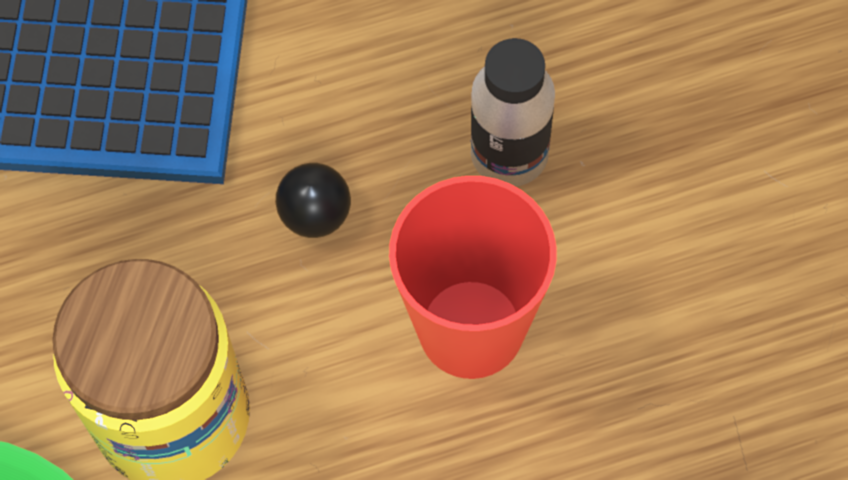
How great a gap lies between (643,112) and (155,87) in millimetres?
266

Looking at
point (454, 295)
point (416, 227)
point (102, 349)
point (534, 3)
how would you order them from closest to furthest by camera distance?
point (102, 349) → point (416, 227) → point (454, 295) → point (534, 3)

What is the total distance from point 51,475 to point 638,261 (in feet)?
1.059

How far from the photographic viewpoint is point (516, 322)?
2.870 feet

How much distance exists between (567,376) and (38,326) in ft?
0.912

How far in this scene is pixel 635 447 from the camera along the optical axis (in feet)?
3.132

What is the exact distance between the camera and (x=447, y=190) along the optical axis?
0.899 metres

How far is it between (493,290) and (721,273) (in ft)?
0.397

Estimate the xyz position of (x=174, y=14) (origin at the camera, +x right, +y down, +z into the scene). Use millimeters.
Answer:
(-138, -124, 1035)

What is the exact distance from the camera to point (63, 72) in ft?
3.355

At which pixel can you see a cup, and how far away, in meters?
[472, 271], 0.975 meters

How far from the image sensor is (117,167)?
1005mm

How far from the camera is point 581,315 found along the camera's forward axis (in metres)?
0.982

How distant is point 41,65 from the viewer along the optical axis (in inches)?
40.34

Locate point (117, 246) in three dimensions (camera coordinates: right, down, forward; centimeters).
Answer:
(-16.4, 0.3, 100.1)

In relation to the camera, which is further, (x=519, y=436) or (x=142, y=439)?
(x=519, y=436)

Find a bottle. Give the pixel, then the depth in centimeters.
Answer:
[512,113], 93.8 centimeters

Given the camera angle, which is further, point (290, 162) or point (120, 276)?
point (290, 162)

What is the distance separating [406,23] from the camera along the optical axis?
1.050 meters
